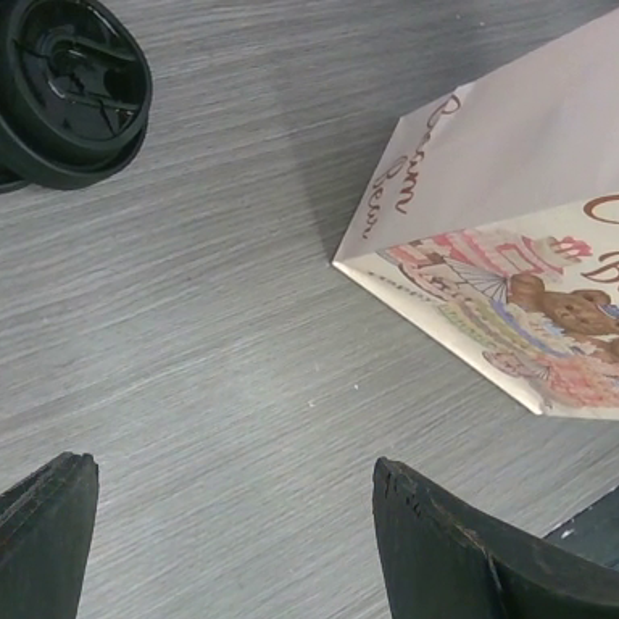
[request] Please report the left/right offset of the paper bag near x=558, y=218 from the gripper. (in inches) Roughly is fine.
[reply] 5 to the right
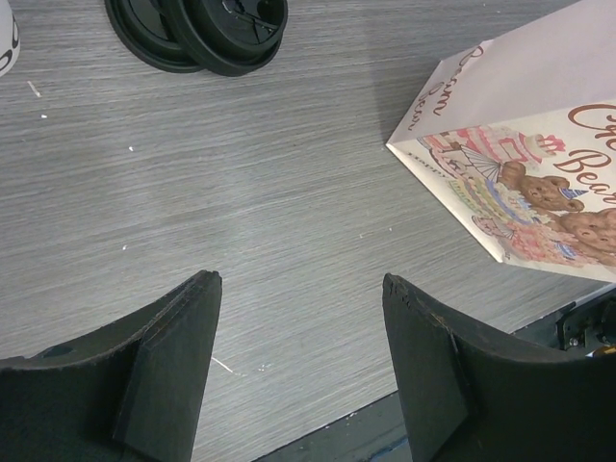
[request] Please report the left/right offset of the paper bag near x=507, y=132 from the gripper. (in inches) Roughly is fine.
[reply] 5 to the right
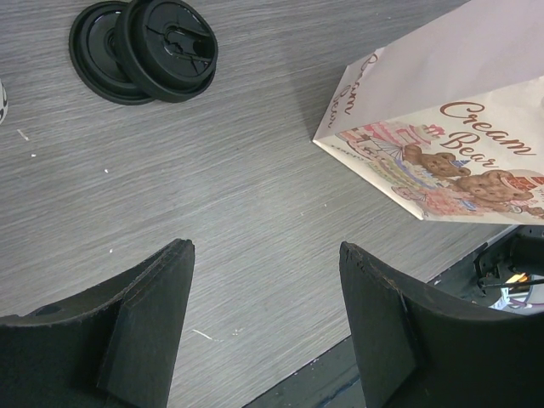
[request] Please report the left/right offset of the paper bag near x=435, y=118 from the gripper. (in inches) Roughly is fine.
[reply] 5 to the right
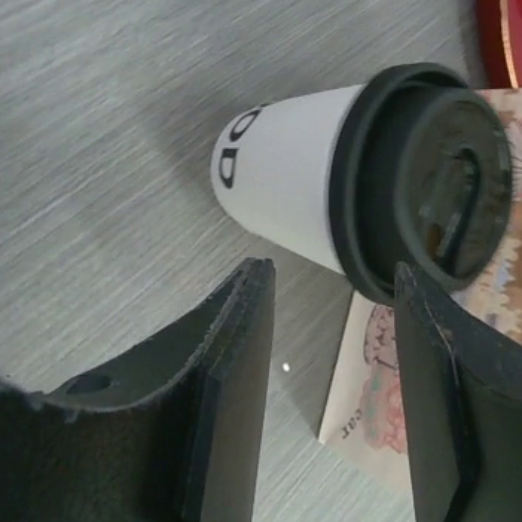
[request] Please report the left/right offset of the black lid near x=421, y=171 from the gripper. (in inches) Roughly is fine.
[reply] 1 to the right
